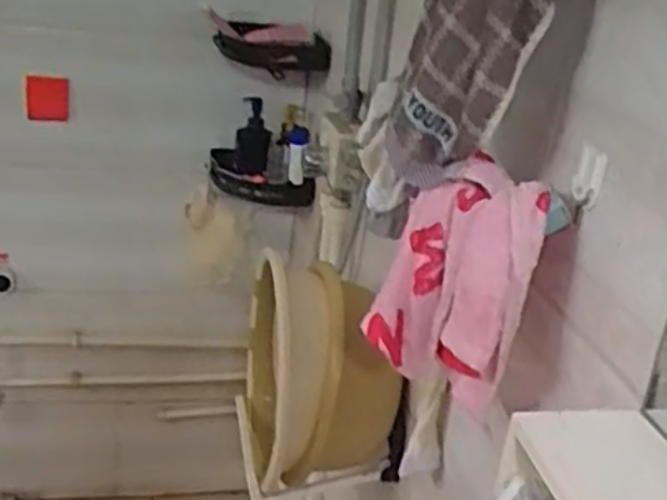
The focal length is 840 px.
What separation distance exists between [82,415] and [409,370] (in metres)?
1.507

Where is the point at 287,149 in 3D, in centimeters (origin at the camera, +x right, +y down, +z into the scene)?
(-9.4, -20.6, 173.4)

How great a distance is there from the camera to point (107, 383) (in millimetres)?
2016

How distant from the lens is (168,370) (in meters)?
2.032

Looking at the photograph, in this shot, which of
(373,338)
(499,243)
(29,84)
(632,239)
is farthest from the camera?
(29,84)

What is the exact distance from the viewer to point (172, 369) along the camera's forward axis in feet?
6.681

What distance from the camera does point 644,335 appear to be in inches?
22.19

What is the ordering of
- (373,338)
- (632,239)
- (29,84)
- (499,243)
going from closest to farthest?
(632,239), (499,243), (373,338), (29,84)

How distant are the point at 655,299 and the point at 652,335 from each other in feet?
0.079

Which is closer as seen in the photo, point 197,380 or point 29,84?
point 29,84

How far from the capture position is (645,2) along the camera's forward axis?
622 millimetres

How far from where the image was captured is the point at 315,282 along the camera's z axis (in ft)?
3.701

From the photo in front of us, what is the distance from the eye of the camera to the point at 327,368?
111.1 centimetres

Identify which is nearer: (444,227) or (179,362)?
(444,227)

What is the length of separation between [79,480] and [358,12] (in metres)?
1.416

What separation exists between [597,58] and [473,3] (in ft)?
0.361

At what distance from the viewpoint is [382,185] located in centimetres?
82.8

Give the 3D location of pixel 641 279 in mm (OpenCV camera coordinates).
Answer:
(215, 21, 587)

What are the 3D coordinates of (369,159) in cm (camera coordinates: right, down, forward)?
(3.9, -9.8, 91.2)

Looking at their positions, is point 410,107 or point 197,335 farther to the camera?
point 197,335

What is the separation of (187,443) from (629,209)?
171.0 centimetres

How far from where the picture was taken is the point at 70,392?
6.684ft

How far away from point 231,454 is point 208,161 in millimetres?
816
